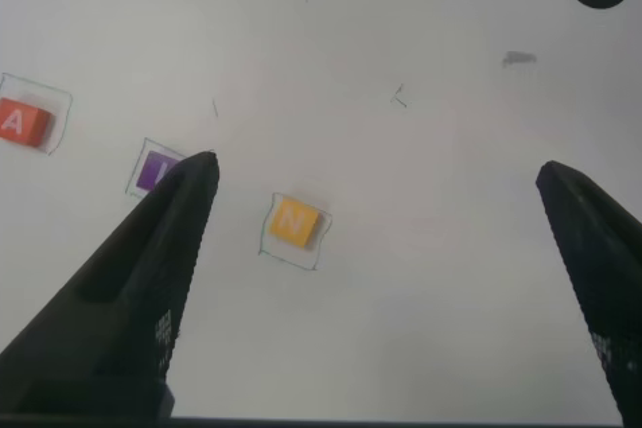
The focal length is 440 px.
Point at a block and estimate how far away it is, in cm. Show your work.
Position in the image: (19, 123)
Edges: (13, 141), (26, 104)
Size in the image = sqrt((26 - 13)^2 + (141 - 104)^2) = 39 px
Real size ≈ 2.9 cm
Depth = focal length * real size / size in the image = 440 * 2.9 / 39 = 32.7 cm
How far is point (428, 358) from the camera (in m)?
0.343
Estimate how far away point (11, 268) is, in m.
0.331
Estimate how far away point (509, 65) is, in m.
0.361
